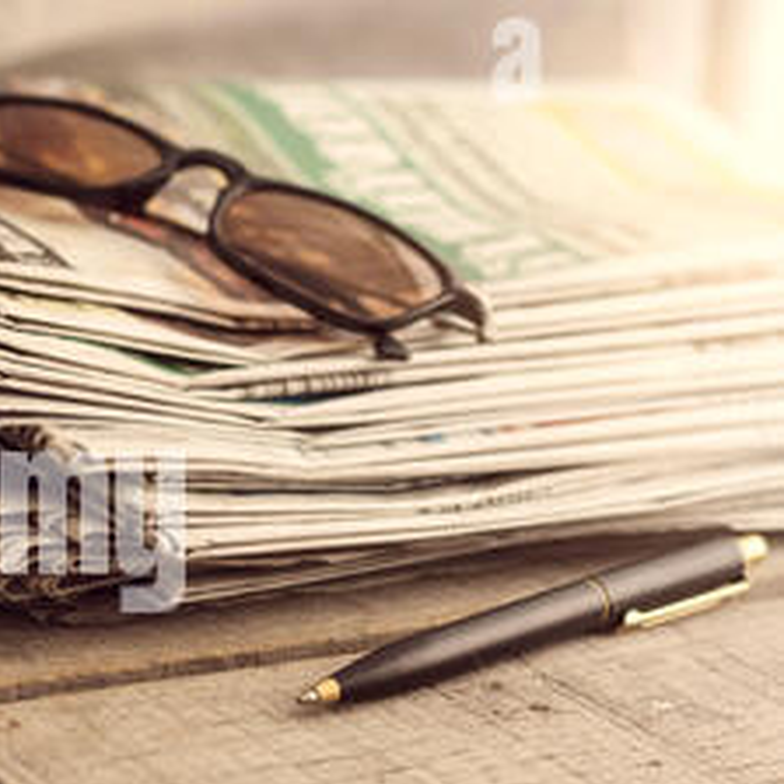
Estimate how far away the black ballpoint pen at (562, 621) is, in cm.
78.5
